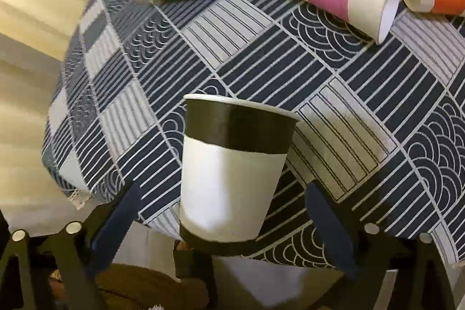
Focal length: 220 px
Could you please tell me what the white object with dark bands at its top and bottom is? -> A paper cup.
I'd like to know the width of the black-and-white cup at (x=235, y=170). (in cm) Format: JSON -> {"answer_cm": 5.8}
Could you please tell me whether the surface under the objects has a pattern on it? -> Yes, the surface has a geometric pattern.
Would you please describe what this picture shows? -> A white cup with dark bands stands near the edge of a surface with a dark and light geometric pattern, between the gripper's fingers, with parts of other colourful objects at the top right.
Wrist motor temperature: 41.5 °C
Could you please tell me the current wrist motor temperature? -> The wrist motor temperature is 41.5 °C.
